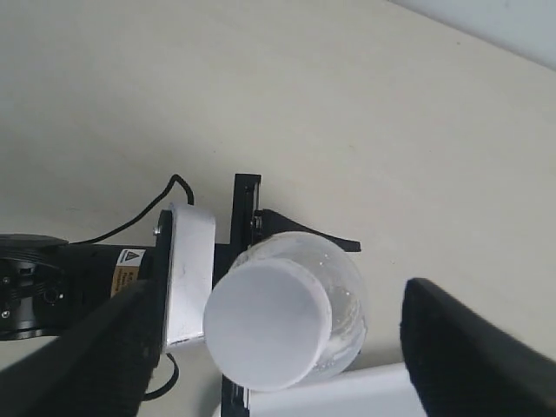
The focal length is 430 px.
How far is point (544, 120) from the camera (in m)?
0.368
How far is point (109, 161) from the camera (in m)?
0.439
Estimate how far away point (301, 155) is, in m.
0.401
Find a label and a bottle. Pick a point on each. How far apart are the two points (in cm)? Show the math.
Label: at (126, 271), depth ≈ 27.7 cm
Bottle: at (284, 323), depth ≈ 13.3 cm
Gap in the image plane ≈ 9.9 cm
Depth gap = 27.7 - 13.3 = 14.4 cm
Total distance = √(gap in the image plane² + depth gap²) = √(9.9² + 14.4²) = 17.5 cm
